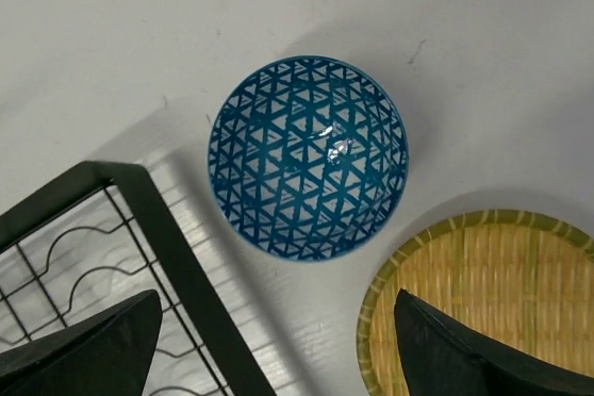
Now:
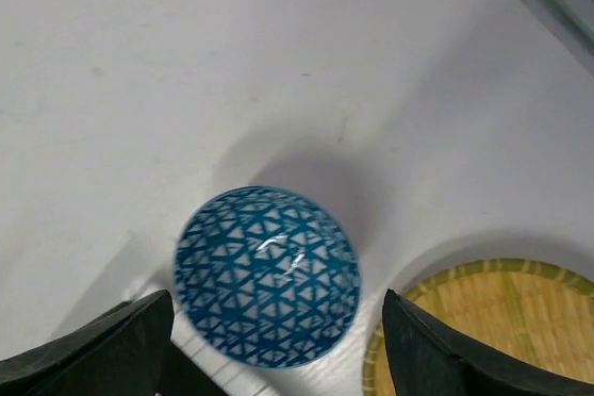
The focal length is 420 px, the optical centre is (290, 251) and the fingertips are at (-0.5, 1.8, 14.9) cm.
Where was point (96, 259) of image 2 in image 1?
[117, 119]
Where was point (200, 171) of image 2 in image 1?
[260, 55]
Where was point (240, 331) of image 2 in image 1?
[255, 219]
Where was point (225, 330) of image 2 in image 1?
[242, 211]
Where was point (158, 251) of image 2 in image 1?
[186, 127]
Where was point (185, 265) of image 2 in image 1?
[226, 127]
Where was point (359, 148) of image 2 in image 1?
[426, 76]
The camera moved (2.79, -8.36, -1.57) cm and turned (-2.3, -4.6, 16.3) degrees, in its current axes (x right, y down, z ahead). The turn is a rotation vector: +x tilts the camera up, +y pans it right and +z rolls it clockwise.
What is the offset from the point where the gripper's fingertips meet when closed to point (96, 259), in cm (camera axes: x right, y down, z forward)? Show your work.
Same point in image 1: (117, 119)
Lens distortion: small
With the camera's turn undone = (117, 119) rotated by (2.3, 4.6, -16.3) degrees = (122, 153)
Parallax in y = 153 - 259 = -106 px
Pixels from centre = 153 - 251 = -98 px
Depth = (focal length × move down - pixels from centre × move ahead) / parallax = (420 × (-8.36) - (-98) × (-1.57)) / (-106) = (-3511.2 - 153.86) / (-106) = -3665.06 / (-106) = 34.6 cm
Right of the camera ≈ -16.1 cm
Down from the camera ≈ 0.7 cm
Offset = (right, down, depth) - fingertips = (-16.1, 0.7, 34.6) - (-0.5, 1.8, 14.9) = (-15.6, -1.1, 19.7) cm
Would closing now pinch that exact spot? no
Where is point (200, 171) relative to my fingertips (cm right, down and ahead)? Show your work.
Same point in image 1: (260, 55)
Lens distortion: small
With the camera's turn undone = (260, 55) rotated by (2.3, 4.6, -16.3) degrees = (236, 48)
Parallax in y = 48 - 171 = -123 px
Pixels from centre = 48 - 251 = -203 px
Depth = (focal length × move down - pixels from centre × move ahead) / parallax = (420 × (-8.36) - (-203) × (-1.57)) / (-123) = (-3511.2 - 318.71) / (-123) = -3829.91 / (-123) = 31.1 cm
Right of the camera = (x - centre x) × depth / focal length = (200 - 290) × 31.1 / 420 = -6.7 cm
Down from the camera = (y - centre y) × depth / focal length = (171 - 251) × 31.1 / 420 = -5.9 cm
Offset = (right, down, depth) - fingertips = (-6.7, -5.9, 31.1) - (-0.5, 1.8, 14.9) = (-6.2, -7.7, 16.2) cm
Would closing now pinch that exact spot? no
